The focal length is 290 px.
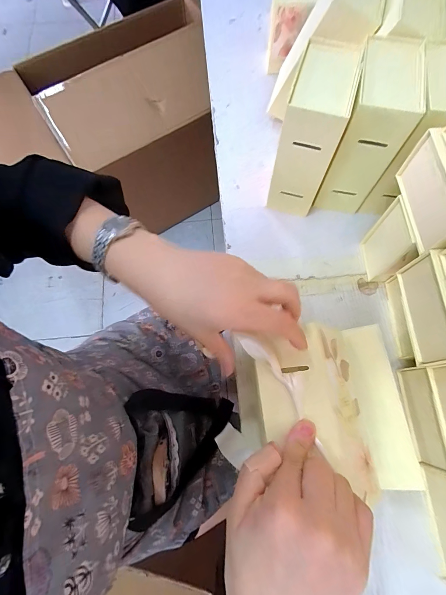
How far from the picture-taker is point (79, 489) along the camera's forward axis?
0.227m

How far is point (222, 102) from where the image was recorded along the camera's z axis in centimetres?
49.4

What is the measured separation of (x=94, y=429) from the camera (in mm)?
273

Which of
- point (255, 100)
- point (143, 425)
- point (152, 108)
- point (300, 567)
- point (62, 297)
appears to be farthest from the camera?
point (62, 297)

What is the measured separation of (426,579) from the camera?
291 millimetres

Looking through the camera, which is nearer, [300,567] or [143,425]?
[300,567]

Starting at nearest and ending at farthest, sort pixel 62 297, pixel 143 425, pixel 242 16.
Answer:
1. pixel 143 425
2. pixel 242 16
3. pixel 62 297

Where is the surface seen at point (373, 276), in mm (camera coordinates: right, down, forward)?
(194, -27, 379)

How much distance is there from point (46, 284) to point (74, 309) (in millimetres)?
152

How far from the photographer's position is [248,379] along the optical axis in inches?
13.79

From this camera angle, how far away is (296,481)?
196 millimetres

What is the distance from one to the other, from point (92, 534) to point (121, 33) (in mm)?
1264

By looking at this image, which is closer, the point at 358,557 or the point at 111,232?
the point at 358,557

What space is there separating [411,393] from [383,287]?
0.429 ft

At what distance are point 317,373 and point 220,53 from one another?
0.597 meters

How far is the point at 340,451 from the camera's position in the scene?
0.239 m

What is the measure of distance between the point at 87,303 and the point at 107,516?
1.088m

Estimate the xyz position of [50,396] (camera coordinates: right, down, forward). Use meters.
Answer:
(-0.133, 0.076, 0.227)

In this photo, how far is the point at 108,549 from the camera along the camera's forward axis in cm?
23.3

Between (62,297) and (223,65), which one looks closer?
(223,65)

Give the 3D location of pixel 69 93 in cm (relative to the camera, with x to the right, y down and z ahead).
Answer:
(-43.9, -58.4, 84.1)

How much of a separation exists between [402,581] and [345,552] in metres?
0.214

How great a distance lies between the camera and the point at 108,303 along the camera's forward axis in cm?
117.8
